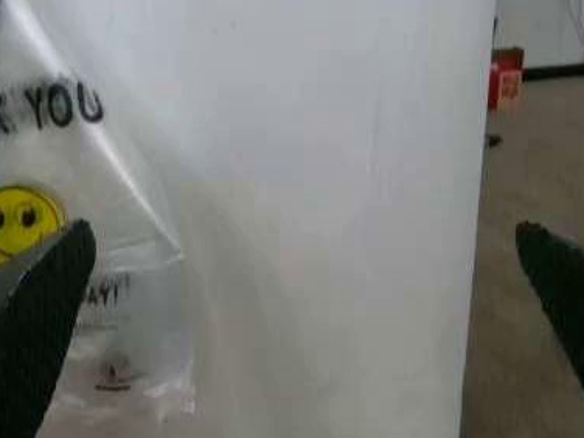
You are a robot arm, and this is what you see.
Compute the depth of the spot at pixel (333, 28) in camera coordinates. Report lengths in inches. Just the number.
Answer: 20.1
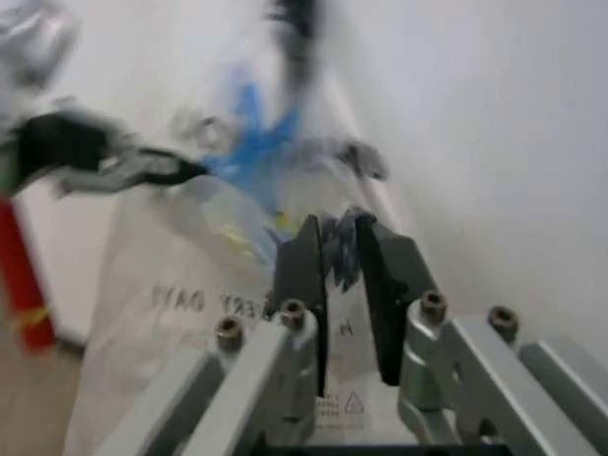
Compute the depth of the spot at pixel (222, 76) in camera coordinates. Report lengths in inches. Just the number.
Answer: 18.3
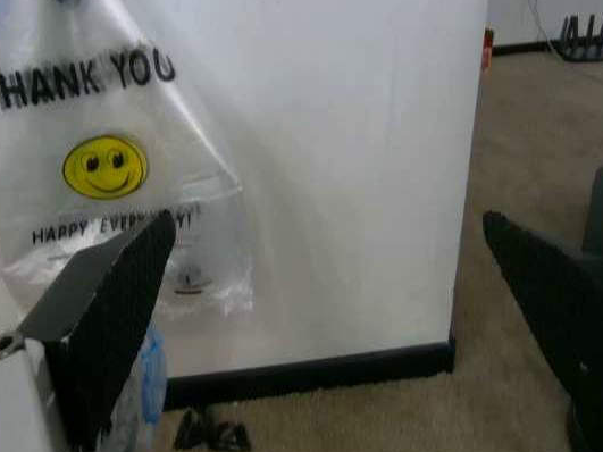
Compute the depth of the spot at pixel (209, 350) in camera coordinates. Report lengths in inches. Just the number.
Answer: 24.2
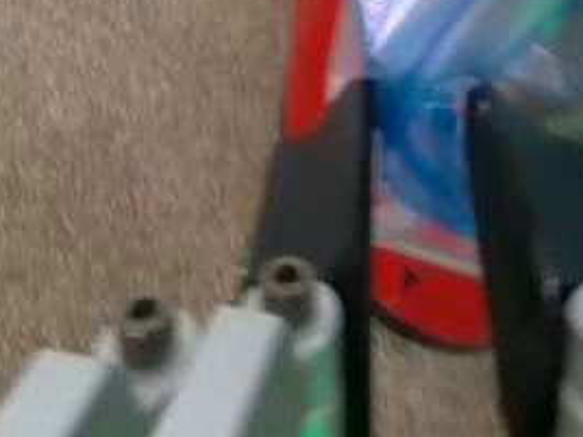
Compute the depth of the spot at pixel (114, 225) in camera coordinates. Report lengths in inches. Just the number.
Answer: 13.4
